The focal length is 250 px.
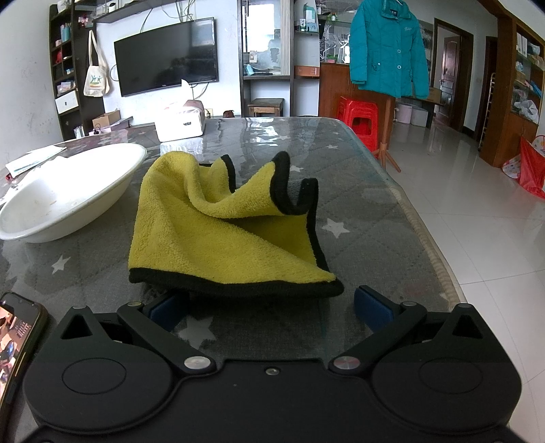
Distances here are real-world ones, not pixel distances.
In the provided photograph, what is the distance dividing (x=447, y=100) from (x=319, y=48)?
360.3 centimetres

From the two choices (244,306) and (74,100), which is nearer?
(244,306)

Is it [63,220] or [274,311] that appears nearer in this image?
[274,311]

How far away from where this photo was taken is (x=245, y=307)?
0.513ft

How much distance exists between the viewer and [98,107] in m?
2.105

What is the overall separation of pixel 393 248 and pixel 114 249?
0.811 feet

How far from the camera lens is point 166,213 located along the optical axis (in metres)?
0.153

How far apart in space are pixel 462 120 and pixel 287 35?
406.8 cm

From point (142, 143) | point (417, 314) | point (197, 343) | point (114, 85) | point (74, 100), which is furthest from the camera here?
point (114, 85)

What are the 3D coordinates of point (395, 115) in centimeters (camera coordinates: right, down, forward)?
(198.0, -176.5, 346.9)

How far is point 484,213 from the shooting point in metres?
1.547

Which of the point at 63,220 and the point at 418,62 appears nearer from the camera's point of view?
the point at 63,220

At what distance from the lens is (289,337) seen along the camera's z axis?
0.454 feet

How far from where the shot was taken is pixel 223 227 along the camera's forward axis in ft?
0.516

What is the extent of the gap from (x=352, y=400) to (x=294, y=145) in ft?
1.313

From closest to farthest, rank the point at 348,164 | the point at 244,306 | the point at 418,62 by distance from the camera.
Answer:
the point at 244,306, the point at 348,164, the point at 418,62

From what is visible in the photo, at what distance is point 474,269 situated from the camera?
1.096m

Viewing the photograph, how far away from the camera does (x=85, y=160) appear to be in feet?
1.048

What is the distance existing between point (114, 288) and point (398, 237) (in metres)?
0.243

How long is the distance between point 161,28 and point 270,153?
8.068 ft

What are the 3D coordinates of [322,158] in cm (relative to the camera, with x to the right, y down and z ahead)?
(7.2, -9.7, 35.7)

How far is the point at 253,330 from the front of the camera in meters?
0.142

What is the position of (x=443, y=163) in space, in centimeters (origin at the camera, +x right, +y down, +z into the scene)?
(191.0, -69.7, 232.1)
